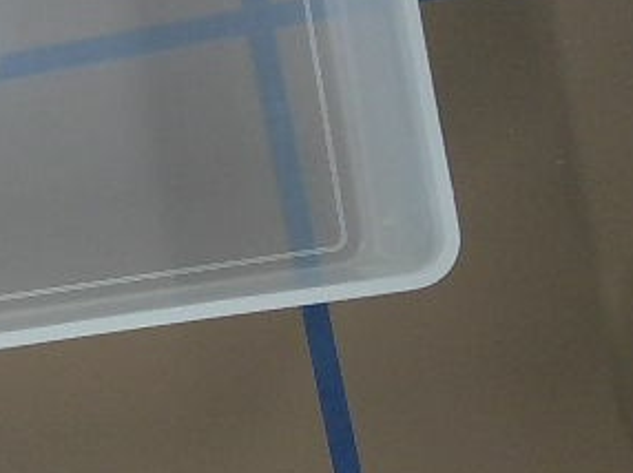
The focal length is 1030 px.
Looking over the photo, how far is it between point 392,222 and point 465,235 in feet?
0.187

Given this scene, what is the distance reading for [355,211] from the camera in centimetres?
39.2

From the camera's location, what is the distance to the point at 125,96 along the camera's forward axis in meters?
0.386

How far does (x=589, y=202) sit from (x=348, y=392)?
11.6cm

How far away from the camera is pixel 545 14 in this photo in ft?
1.338

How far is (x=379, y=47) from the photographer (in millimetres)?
336

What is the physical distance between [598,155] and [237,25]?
0.475 feet

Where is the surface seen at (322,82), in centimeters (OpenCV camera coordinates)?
(0.2, -5.9, 39.5)

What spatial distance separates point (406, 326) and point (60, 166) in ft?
0.469

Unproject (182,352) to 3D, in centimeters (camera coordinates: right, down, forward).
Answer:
(-5.0, 4.4, 38.3)

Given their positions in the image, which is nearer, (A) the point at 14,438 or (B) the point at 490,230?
(A) the point at 14,438

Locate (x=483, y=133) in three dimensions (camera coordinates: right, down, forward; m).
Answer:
(0.062, -0.039, 0.402)

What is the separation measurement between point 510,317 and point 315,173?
0.295 ft

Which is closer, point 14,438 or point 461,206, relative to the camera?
point 14,438

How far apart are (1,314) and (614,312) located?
0.751 ft

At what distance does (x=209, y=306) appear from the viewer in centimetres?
28.1

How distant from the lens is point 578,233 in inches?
15.90

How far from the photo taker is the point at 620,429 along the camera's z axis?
40.1 cm

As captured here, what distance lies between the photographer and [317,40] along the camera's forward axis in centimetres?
39.6

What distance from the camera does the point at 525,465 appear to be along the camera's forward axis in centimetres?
39.6
